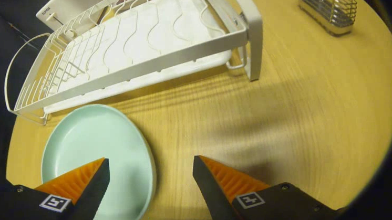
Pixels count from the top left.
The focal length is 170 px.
Distance from camera: which is greater, the white box at column 69, row 2 or the plate at column 90, row 145?
The white box.
How much depth separates the spot at pixel column 250, row 117 from the rack at column 138, row 40, in centimeters?
8.5 cm.
How far is it from the spot at pixel column 212, row 151 over to the plate at column 90, row 145, in centimeters?
16.3 cm.
